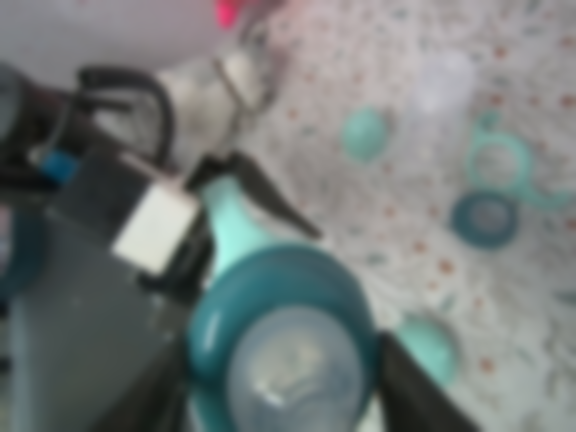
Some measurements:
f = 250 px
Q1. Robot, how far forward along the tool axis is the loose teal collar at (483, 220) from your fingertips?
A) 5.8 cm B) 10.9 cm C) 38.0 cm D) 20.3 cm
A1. D)

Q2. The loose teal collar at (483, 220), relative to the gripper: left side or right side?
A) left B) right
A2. B)

